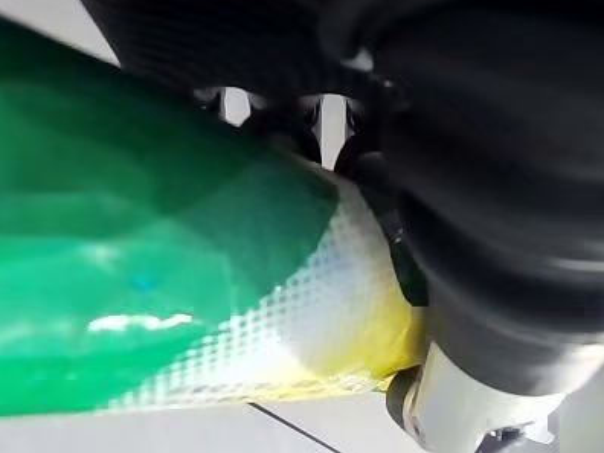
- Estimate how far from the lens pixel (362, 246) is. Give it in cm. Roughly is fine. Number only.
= 8
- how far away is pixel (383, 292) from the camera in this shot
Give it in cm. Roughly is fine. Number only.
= 8
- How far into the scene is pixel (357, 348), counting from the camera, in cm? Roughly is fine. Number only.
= 8
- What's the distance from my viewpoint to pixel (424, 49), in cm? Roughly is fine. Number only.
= 5
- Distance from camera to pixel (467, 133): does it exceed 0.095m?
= no
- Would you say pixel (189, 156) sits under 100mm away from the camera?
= yes
